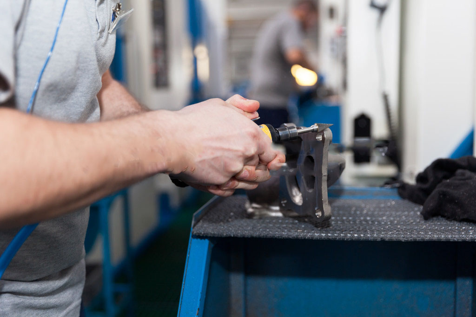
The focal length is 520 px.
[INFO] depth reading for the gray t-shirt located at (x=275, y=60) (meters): 2.70
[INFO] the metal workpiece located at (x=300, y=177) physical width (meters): 0.10
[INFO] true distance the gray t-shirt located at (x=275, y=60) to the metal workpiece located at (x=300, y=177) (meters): 1.95
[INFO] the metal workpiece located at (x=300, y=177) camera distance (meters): 0.82
